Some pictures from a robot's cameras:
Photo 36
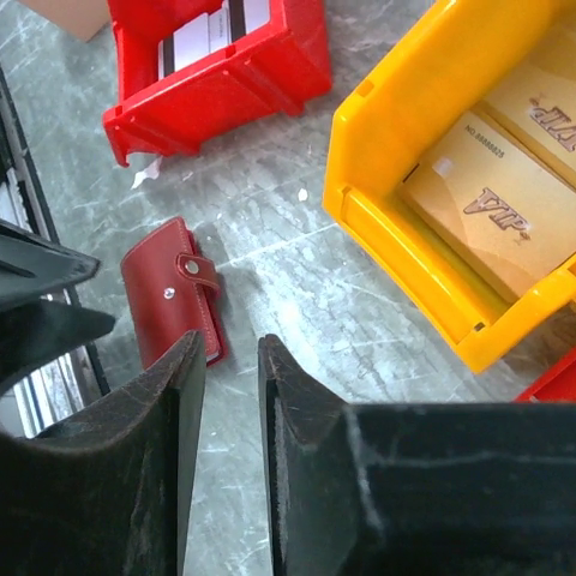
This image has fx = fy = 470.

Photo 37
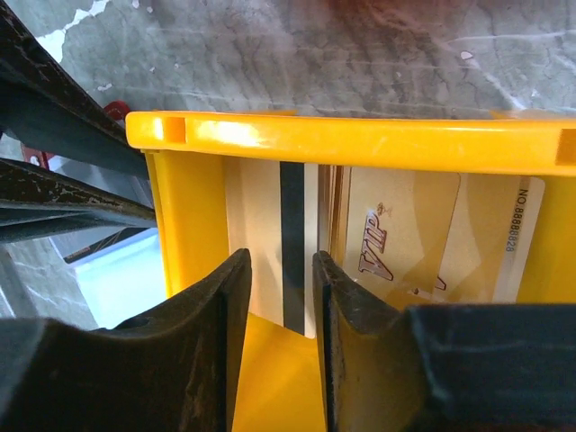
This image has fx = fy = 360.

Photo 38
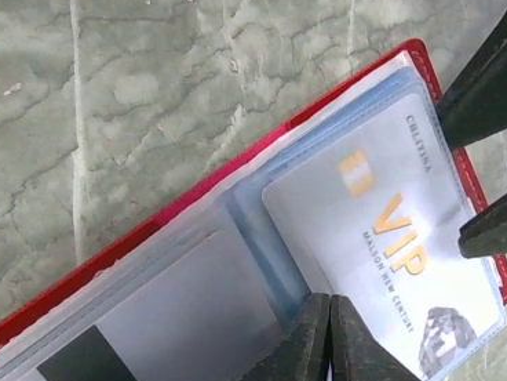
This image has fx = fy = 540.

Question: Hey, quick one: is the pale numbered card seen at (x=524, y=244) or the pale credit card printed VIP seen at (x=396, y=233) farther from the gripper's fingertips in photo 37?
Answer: The pale numbered card.

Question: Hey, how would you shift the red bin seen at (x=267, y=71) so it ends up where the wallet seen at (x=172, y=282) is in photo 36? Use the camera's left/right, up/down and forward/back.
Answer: Left 6.4 cm, then down 12.0 cm, then forward 6.1 cm.

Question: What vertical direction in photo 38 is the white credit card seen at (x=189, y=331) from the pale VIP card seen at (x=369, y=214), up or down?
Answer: Down.

